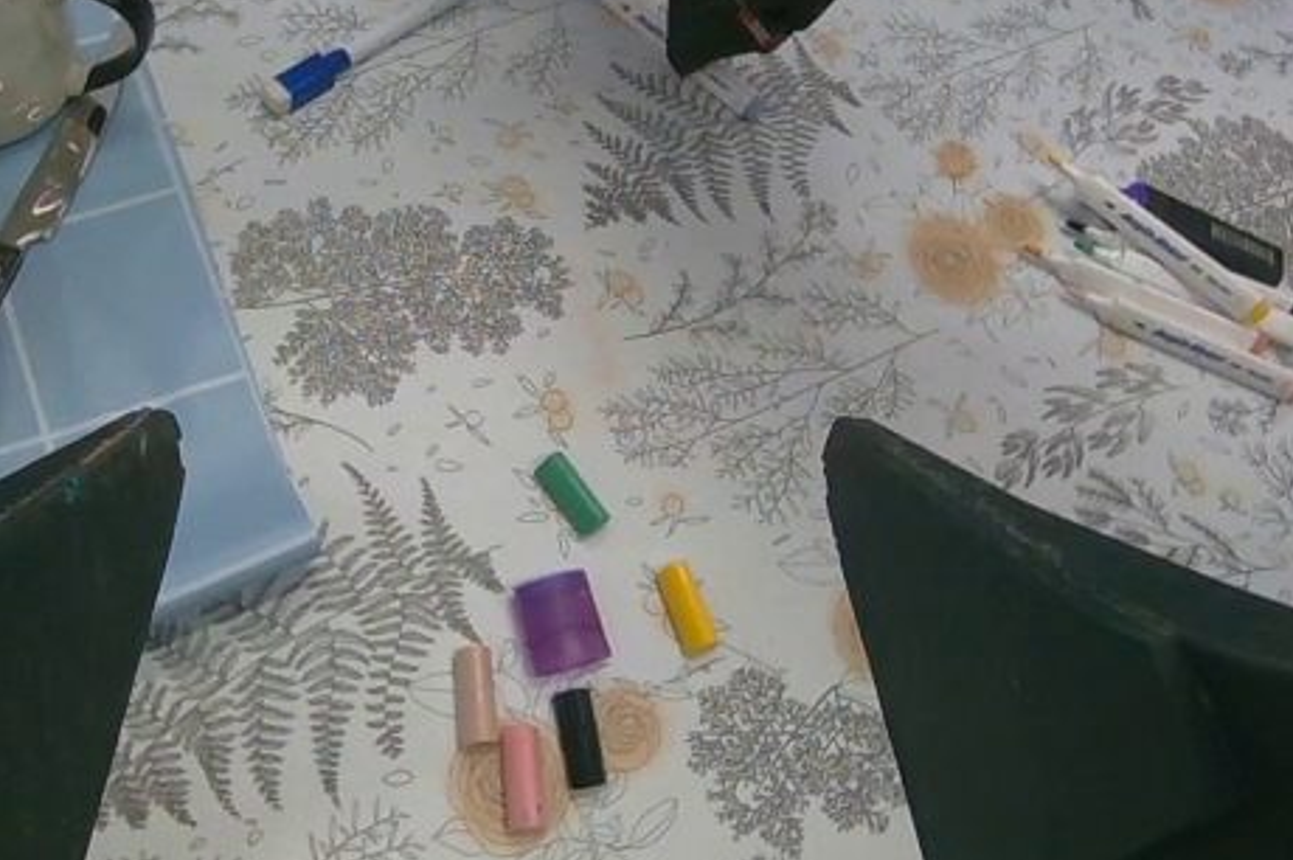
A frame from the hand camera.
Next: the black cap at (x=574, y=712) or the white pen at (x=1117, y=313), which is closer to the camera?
black cap

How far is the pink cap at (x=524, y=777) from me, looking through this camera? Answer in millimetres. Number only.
344

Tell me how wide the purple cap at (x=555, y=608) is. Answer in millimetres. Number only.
25

